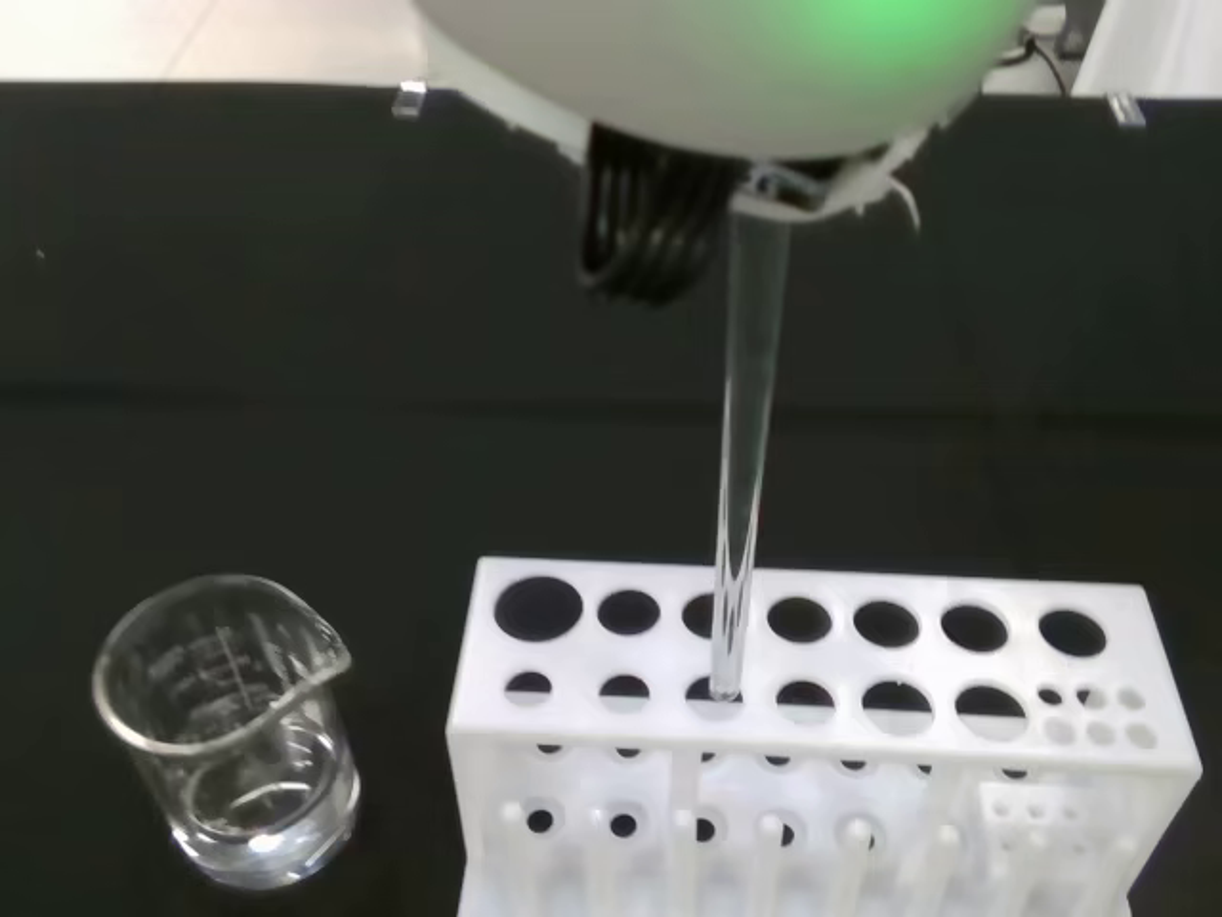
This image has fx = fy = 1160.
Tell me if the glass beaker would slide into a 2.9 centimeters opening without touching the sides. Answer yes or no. No
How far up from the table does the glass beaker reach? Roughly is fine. 10 centimeters
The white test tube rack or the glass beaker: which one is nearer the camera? The white test tube rack
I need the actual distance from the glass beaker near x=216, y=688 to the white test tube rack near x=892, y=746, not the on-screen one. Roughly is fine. 24 centimeters
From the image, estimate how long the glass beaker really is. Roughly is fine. 11 centimeters
